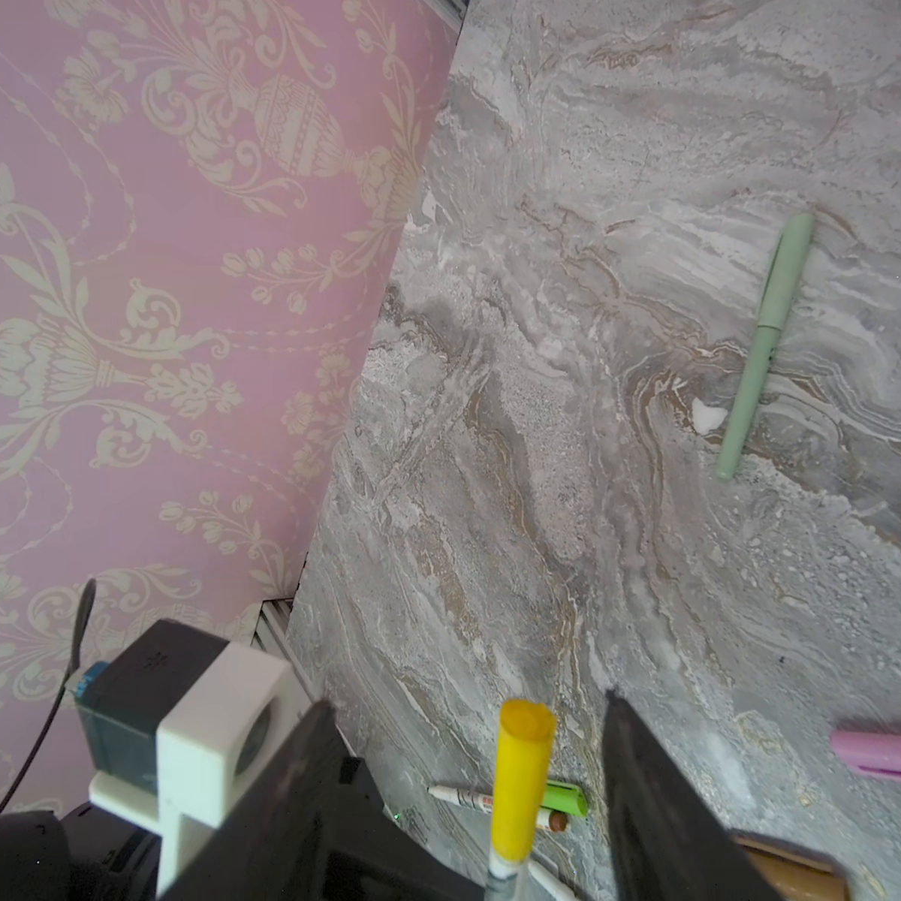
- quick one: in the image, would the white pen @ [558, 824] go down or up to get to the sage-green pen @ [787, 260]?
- up
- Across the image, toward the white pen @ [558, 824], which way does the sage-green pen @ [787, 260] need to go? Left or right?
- left
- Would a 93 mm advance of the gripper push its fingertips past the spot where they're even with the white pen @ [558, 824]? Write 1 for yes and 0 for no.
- 0
